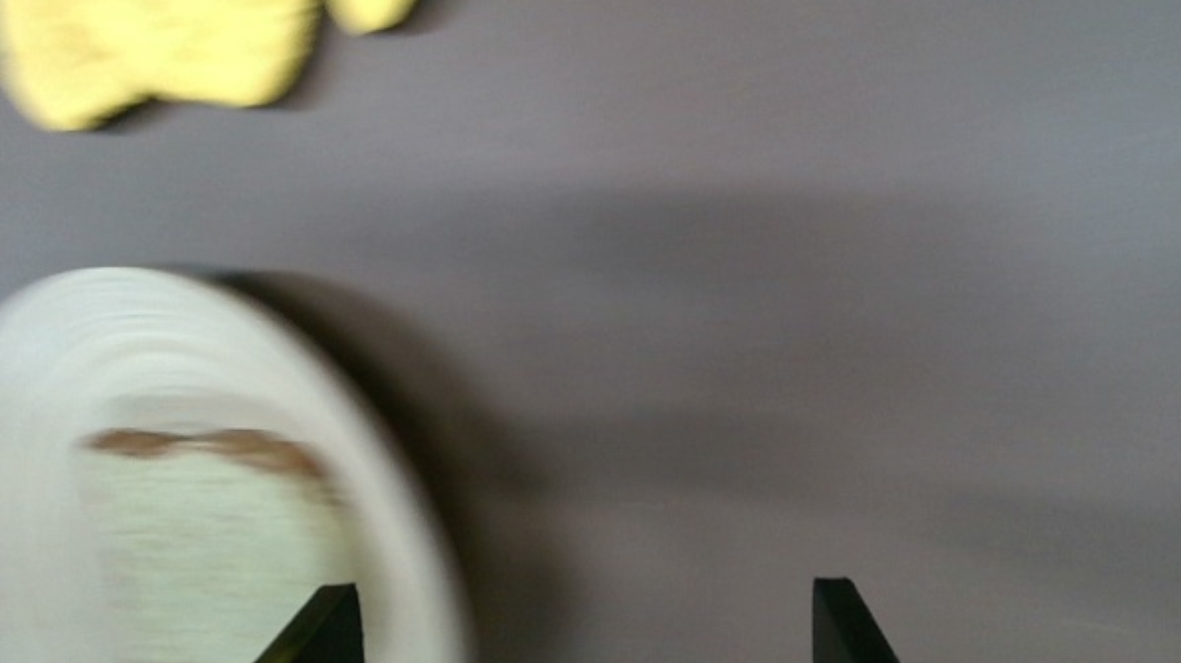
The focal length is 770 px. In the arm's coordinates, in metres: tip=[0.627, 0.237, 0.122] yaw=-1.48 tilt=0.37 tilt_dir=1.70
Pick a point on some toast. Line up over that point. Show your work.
Toast: at (200, 551)
Spot straight below the gripper: (725, 441)
Gap right in the image ≈ -0.254 m
Gap up in the image ≈ -0.074 m
Image right, in the arm's axes = (cos(yaw), sin(yaw)) = (cos(-1.48), sin(-1.48)) = (0.091, -0.996)
Image up, in the arm's axes = (-sin(yaw), cos(yaw)) = (0.996, 0.091)
Move = gap right * image right + gap up * image up = -0.254 * (0.091, -0.996) + (-0.074) * (0.996, 0.091) = (-0.097, 0.246) m
New position = tip + move = (0.627, 0.237) + (-0.097, 0.246) = (0.530, 0.483) m
Length of the move = sqrt((-0.097)^2 + 0.246^2) = 0.264 m
Already lined up (within 0.02 m)? 0.264 >= 0.02, so no
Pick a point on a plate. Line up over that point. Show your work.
Plate: at (408, 521)
Spot straight below the gripper: (725, 441)
Gap right in the image ≈ -0.122 m
Gap up in the image ≈ -0.038 m
Image right, in the arm's axes = (cos(yaw), sin(yaw)) = (cos(-1.48), sin(-1.48)) = (0.091, -0.996)
Image up, in the arm's axes = (-sin(yaw), cos(yaw)) = (0.996, 0.091)
Move = gap right * image right + gap up * image up = -0.122 * (0.091, -0.996) + (-0.038) * (0.996, 0.091) = (-0.049, 0.118) m
New position = tip + move = (0.627, 0.237) + (-0.049, 0.118) = (0.578, 0.355) m
Length of the move = sqrt((-0.049)^2 + 0.118^2) = 0.128 m
Already lined up (within 0.02 m)? 0.128 >= 0.02, so no
